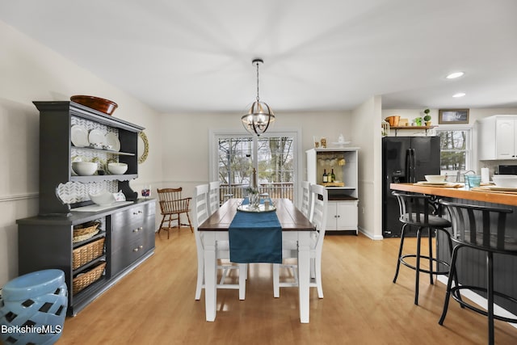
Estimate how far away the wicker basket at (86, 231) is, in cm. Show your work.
Endpoints: (72, 235), (100, 227)
Physical size ≈ 26.4 cm
Apparent size = sqrt((100 - 72)^2 + (235 - 227)^2) = 29 px
Focal length ≈ 240 px
Distance from the camera = focal length * physical size / apparent size = 240 * 26.4 / 29 = 218.5 cm
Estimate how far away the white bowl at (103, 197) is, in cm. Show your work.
Endpoints: (91, 201), (113, 195)
Physical size ≈ 25.1 cm
Apparent size = sqrt((113 - 91)^2 + (201 - 195)^2) = 23 px
Distance from the camera = focal length * physical size / apparent size = 240 * 25.1 / 23 = 261.9 cm
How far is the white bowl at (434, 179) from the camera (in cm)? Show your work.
Endpoints: (425, 179), (445, 179)
Physical size ≈ 19.9 cm
Apparent size = 445 - 425 = 20 px
Distance from the camera = focal length * physical size / apparent size = 240 * 19.9 / 20 = 238.8 cm
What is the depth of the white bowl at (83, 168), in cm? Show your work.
Endpoints: (72, 168), (97, 168)
Physical size ≈ 26.6 cm
Apparent size = 97 - 72 = 25 px
Distance from the camera = focal length * physical size / apparent size = 240 * 26.6 / 25 = 255.4 cm
